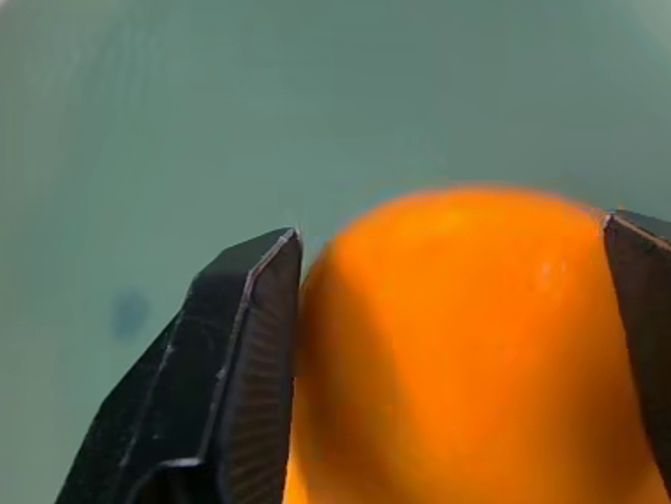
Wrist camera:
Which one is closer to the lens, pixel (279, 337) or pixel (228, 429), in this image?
pixel (228, 429)
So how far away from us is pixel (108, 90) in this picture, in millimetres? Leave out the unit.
187
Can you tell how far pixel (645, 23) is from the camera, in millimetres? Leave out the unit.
185
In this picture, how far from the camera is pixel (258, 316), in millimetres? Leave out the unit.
79
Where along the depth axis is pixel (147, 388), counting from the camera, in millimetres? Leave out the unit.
68
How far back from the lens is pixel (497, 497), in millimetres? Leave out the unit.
81
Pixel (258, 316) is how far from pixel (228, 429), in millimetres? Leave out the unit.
17
